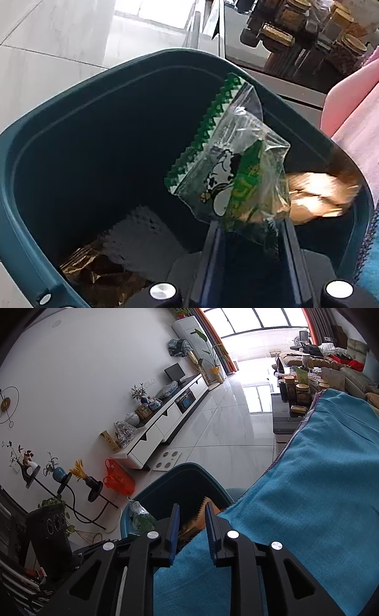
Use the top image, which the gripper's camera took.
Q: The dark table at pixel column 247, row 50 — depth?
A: 85.1cm
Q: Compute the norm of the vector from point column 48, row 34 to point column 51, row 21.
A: 11.1cm
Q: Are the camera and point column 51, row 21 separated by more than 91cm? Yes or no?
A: yes
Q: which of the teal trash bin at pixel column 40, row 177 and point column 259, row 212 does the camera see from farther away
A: the teal trash bin at pixel column 40, row 177
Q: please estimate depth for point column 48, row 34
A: 122.8cm
